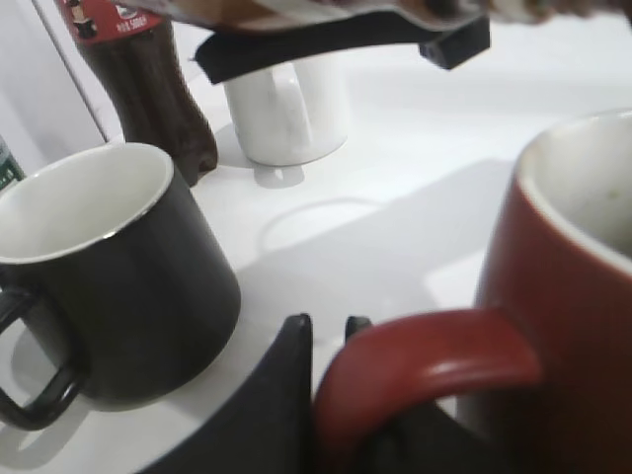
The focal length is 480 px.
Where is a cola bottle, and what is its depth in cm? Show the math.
Location: (144, 89)
Edges: (110, 99), (179, 65)
Span in pixels = √((179 − 110)² + (99 − 65)²) = 77 px
True span ≈ 5.0 cm
Depth = focal length × true span ÷ span in pixels = 480 × 5.0 ÷ 77 = 31.2 cm
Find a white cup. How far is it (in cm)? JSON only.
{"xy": [287, 110], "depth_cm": 31.5}
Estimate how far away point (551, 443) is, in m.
0.077
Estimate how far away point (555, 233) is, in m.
0.068
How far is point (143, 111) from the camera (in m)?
0.324
